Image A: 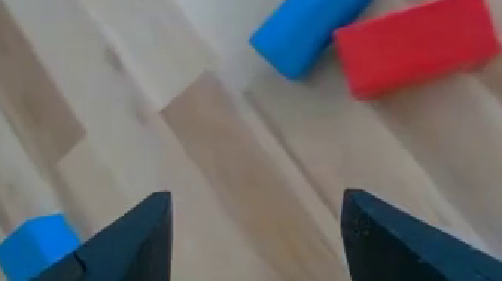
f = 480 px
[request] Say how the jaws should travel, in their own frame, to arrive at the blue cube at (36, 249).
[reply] To get to the blue cube at (36, 249): 11.0 centimetres left, 10.0 centimetres down and 12.9 centimetres forward.
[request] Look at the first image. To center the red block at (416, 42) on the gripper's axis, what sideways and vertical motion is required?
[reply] It needs 7.3 centimetres right and 1.8 centimetres up.
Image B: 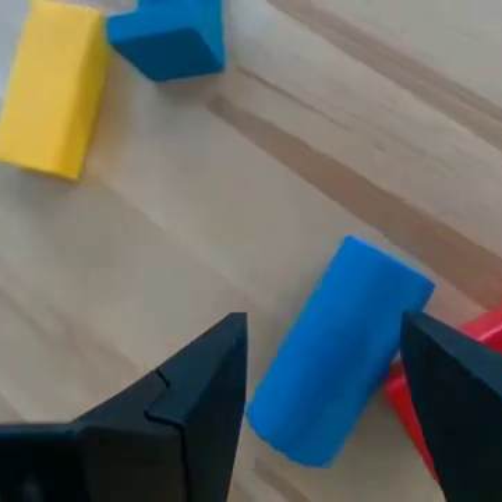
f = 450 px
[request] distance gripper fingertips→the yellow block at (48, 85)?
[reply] approx 13.5 centimetres
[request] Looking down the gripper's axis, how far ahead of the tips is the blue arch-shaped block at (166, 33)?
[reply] Still 6.1 centimetres.
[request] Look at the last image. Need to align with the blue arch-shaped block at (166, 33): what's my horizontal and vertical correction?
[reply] Shift it 4.8 centimetres left and 7.0 centimetres up.
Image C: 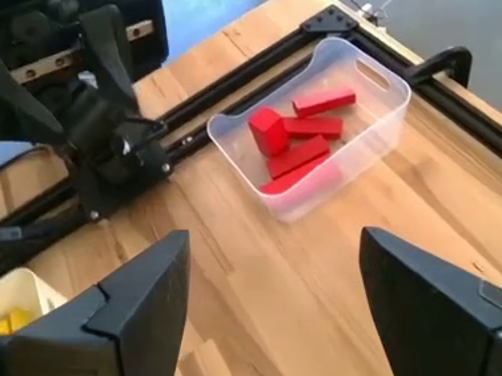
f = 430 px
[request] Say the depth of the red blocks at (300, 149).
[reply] I'd estimate 52.6 centimetres.
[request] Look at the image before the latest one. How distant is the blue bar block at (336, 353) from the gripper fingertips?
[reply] The gap is 1.9 centimetres.
